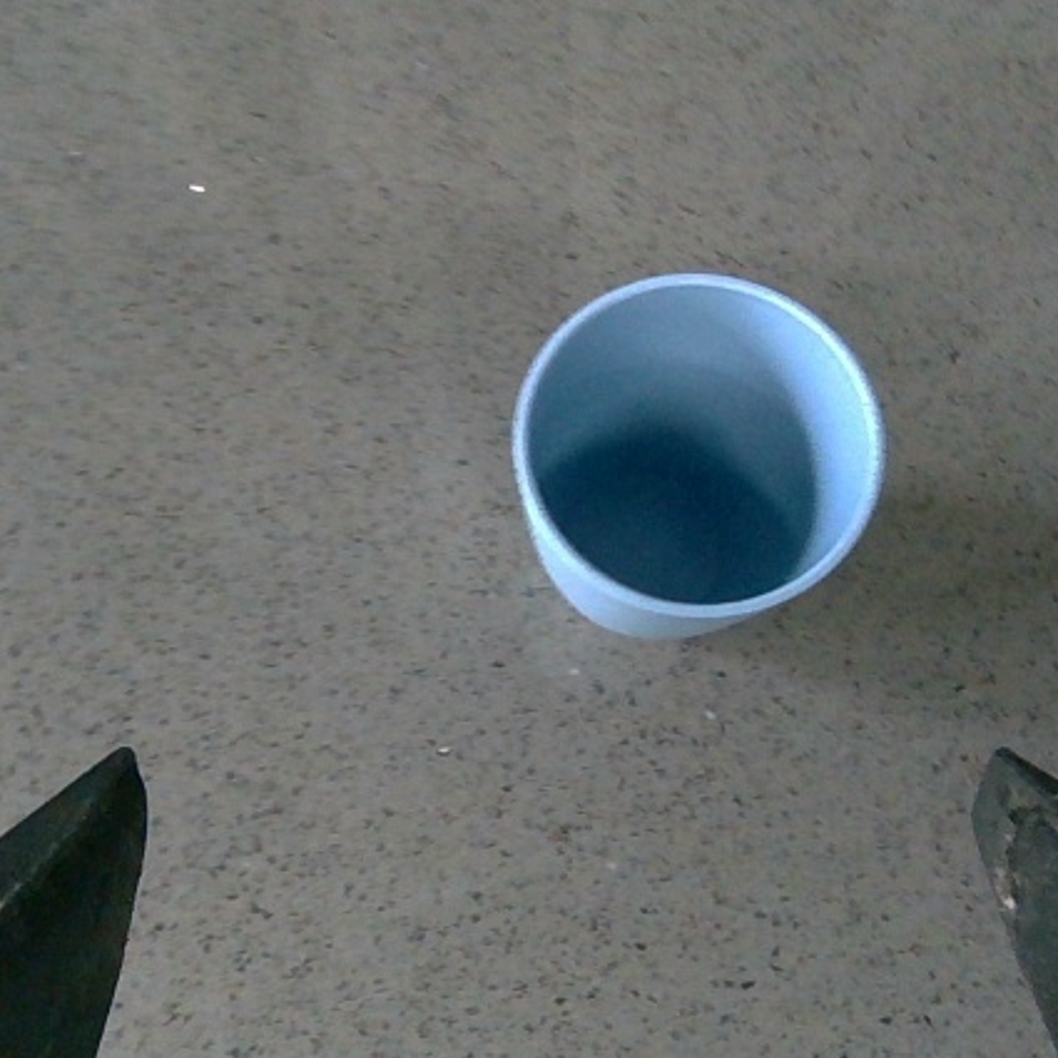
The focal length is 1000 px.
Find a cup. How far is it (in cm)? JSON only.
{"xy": [698, 426], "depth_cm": 28.1}
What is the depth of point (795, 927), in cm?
28.5
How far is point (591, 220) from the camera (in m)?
0.349
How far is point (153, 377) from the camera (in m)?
0.342
